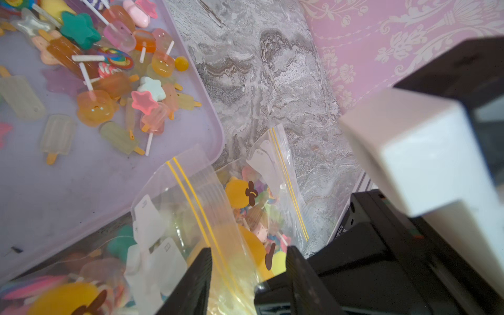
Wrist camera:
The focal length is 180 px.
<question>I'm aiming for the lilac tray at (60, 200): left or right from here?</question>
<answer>left</answer>
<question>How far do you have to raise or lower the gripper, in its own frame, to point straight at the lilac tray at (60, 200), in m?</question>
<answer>up 0.006</answer>
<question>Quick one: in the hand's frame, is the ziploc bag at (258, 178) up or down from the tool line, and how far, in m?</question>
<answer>down 0.023</answer>
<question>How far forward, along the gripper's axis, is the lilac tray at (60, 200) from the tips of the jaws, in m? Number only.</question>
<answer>0.034</answer>
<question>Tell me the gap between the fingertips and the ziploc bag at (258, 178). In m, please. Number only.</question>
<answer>0.105</answer>
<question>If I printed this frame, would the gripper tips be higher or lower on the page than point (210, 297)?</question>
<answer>higher</answer>
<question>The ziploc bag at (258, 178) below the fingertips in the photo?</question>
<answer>no</answer>
